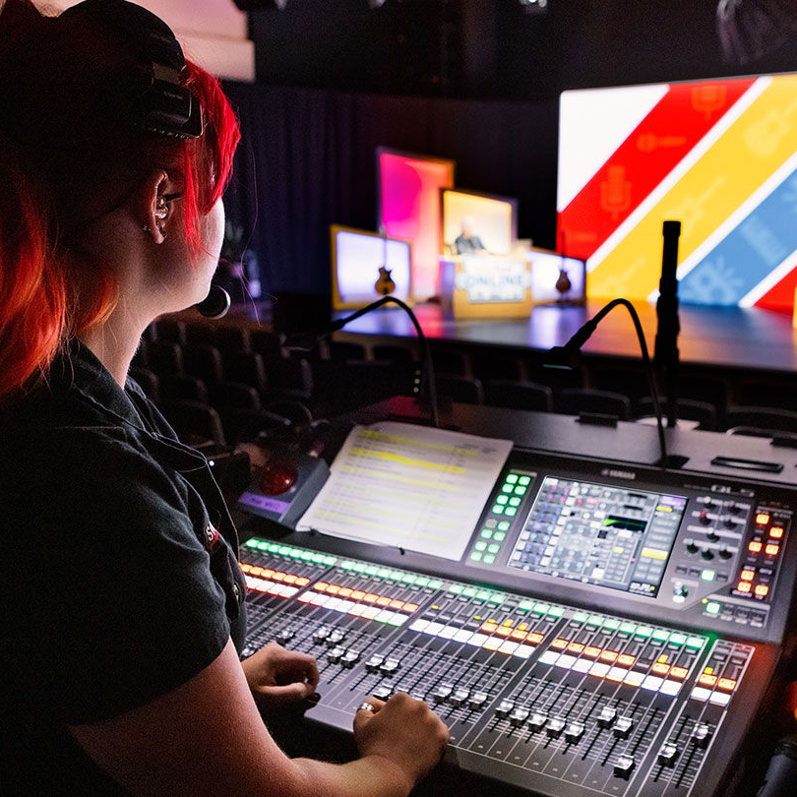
Quick one: depth of the gooseneck microphone near [573, 360]?
[A] 3.5m [B] 1.7m [C] 0.8m
B
Which lies at the greater depth: the spot at pixel [2, 68] or the audio mixing console near [560, 626]?
[A] the audio mixing console near [560, 626] [B] the spot at pixel [2, 68]
A
farther from camera: the spot at pixel [25, 372] or the spot at pixel [779, 628]?
[A] the spot at pixel [25, 372] [B] the spot at pixel [779, 628]
B
How far from the camera would you say the spot at pixel [493, 560] is?
[A] 1.6m [B] 6.9m [C] 2.7m [D] 4.3m
A
How far is the audio mixing console near [560, 626] to the spot at pixel [2, 68]?
[A] 1.1m [B] 2.2m
A
